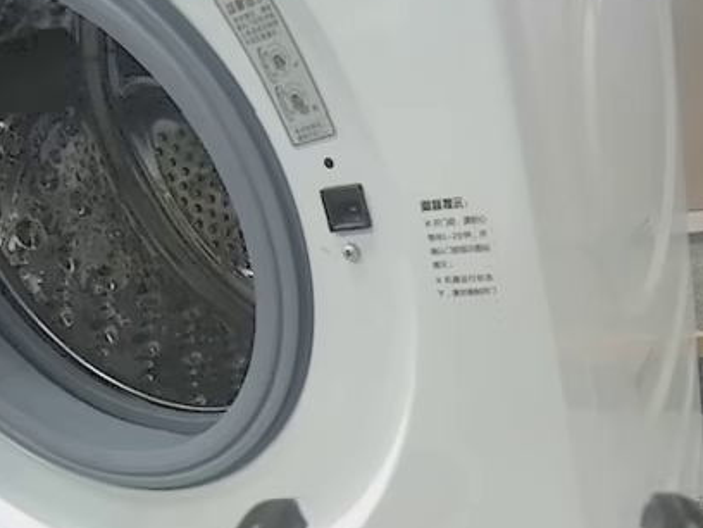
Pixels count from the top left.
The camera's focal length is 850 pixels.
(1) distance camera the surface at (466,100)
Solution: About 14.6 inches
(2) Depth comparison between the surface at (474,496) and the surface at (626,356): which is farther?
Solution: The surface at (626,356)
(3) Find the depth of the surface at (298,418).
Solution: About 20.0 inches
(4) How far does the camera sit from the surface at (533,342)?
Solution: About 15.6 inches
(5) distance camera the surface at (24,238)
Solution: About 26.7 inches
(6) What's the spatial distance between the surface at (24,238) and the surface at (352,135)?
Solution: About 14.1 inches
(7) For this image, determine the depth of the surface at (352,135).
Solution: About 16.5 inches
